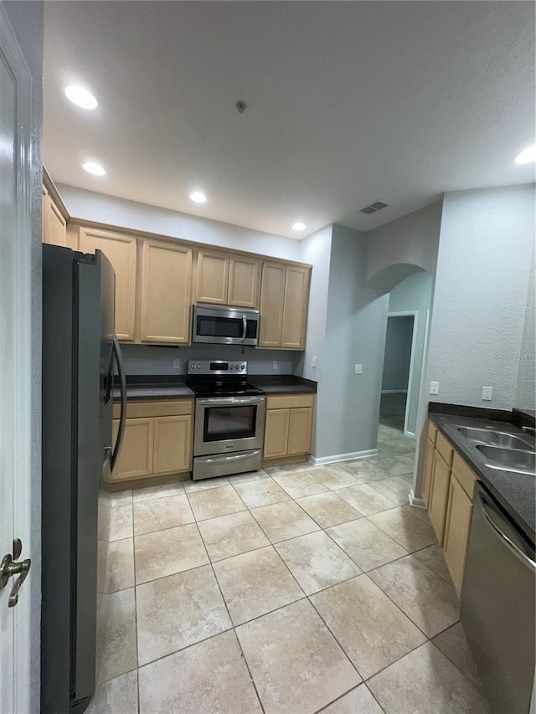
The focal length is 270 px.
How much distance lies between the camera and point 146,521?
2.20 metres

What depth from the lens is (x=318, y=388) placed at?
3322 millimetres

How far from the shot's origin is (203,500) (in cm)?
251

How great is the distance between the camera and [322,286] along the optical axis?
3328 mm

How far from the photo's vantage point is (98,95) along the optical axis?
157cm

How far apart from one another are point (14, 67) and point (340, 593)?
2.57 metres

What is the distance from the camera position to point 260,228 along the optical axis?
3.44 m

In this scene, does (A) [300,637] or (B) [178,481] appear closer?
(A) [300,637]

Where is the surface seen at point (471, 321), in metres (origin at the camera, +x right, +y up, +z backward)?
(1.76, 0.31, -2.35)

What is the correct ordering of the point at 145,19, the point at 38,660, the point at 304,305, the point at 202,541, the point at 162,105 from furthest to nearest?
the point at 304,305 > the point at 202,541 > the point at 162,105 > the point at 145,19 > the point at 38,660

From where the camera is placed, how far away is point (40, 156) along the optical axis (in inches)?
33.2

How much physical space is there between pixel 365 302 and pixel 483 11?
250cm

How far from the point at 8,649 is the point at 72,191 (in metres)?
3.37

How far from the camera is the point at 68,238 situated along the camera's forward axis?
2.45 metres

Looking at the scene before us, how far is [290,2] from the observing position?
110cm

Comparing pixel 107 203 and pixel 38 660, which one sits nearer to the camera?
pixel 38 660

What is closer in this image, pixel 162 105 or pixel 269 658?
pixel 269 658

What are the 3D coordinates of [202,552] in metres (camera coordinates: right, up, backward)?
(-0.46, -1.37, -1.90)

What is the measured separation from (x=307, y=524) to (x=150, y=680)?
1.36 metres

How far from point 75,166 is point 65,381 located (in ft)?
7.85

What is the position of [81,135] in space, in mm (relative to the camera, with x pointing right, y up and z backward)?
(-1313, 1564, -1915)

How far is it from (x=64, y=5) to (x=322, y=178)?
1751mm

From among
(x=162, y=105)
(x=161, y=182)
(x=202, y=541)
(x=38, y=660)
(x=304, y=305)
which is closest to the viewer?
(x=38, y=660)
